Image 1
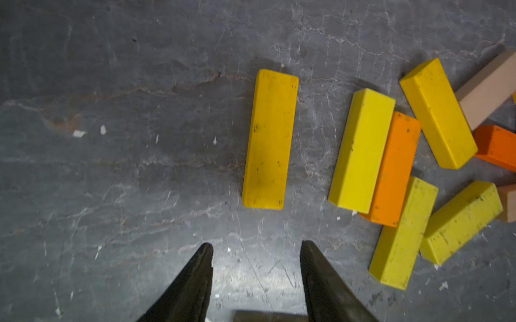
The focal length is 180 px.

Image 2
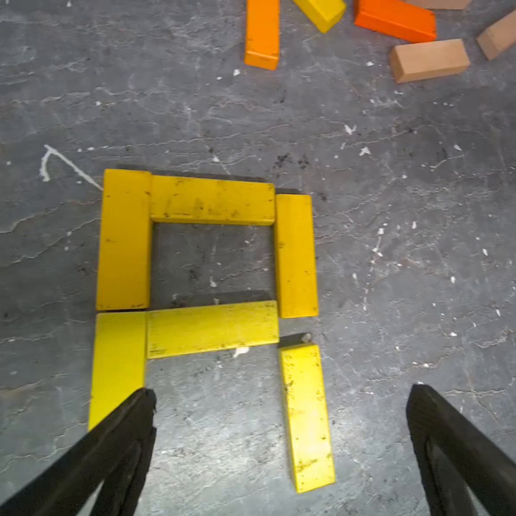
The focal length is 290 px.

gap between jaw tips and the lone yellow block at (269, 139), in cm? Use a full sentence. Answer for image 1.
The straight-line distance between the gripper tips and the lone yellow block at (269, 139) is 6.8 cm.
